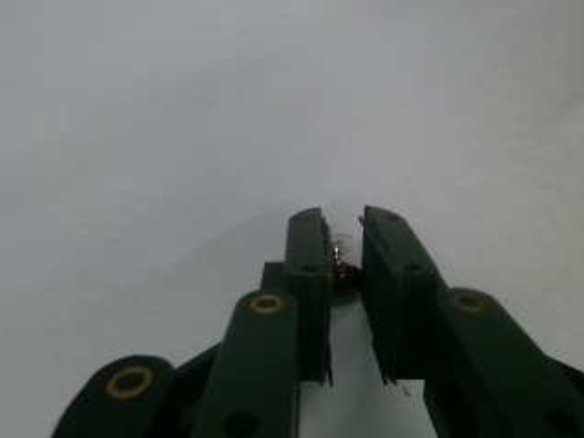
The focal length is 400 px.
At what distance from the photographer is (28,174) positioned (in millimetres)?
119

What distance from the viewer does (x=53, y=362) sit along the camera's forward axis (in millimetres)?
98

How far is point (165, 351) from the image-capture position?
0.329ft

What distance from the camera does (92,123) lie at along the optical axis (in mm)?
128

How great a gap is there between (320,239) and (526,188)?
0.083 m

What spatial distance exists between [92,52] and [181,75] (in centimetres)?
3.4

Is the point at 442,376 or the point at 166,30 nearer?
the point at 442,376

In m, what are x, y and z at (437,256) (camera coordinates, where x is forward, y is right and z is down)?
(0.114, 0.042, 0.011)

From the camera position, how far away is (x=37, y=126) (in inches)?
4.97

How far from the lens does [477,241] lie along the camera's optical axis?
11.7cm

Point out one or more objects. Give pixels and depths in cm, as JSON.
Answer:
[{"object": "small bulb", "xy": [344, 261], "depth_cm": 9.5}]

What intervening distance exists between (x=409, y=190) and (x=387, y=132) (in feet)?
0.074

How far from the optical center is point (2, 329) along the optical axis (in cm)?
10.1

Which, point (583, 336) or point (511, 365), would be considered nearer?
point (511, 365)

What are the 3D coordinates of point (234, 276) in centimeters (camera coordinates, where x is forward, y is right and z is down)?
(10.9, -1.6, 1.6)

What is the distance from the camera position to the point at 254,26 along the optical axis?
5.85 inches

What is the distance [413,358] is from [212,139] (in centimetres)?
8.8

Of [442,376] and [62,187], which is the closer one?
[442,376]
